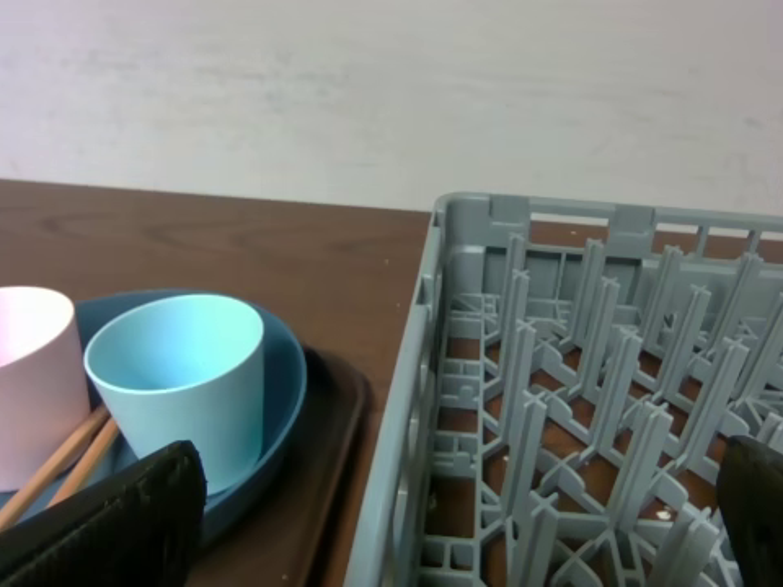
If someone who confuses left with right were asked to point at the object on the right here, which would they point at, the light blue cup at pixel column 172, row 357 or the pink cup at pixel column 8, row 383?
A) the pink cup B) the light blue cup
A
Once the image is turned upside down by a half-turn rotation, is the light blue cup at pixel column 172, row 357 on the right or left of the pink cup at pixel column 8, row 383?
A) right B) left
B
